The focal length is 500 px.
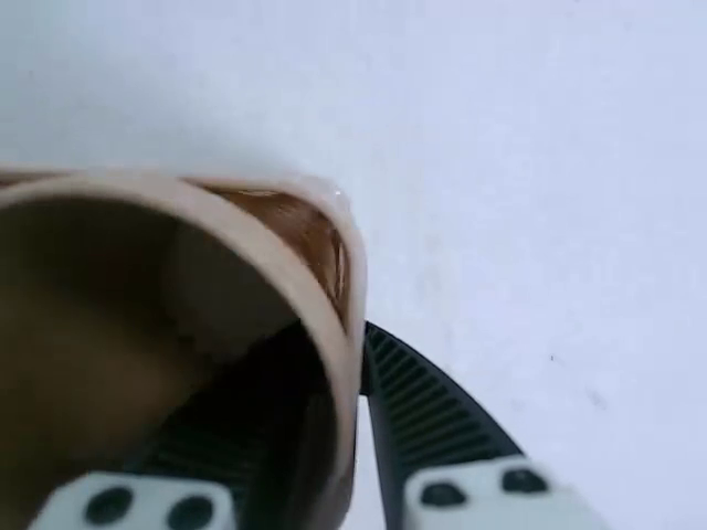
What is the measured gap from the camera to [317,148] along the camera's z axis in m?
0.255

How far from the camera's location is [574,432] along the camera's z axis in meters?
0.269

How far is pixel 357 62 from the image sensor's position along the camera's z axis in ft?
0.828

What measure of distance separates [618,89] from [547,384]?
157 mm

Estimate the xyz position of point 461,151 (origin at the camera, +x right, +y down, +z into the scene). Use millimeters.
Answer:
(50, -58, 256)

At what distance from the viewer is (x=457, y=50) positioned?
253 millimetres

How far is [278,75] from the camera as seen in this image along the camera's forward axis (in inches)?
9.93

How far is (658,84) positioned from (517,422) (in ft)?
0.625

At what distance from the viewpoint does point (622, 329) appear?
265 millimetres

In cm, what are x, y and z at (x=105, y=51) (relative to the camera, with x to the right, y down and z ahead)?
(-12.9, -10.7, 25.0)

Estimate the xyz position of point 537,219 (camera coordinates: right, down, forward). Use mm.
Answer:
(90, -24, 259)

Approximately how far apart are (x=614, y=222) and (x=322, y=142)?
0.157 meters

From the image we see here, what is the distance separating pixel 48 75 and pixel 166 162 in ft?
0.239

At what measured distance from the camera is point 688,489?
27.4cm

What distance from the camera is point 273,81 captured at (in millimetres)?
252

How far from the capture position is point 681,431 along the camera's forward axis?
0.886 ft

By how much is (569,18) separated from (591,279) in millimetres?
134

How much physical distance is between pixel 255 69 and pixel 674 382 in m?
0.274
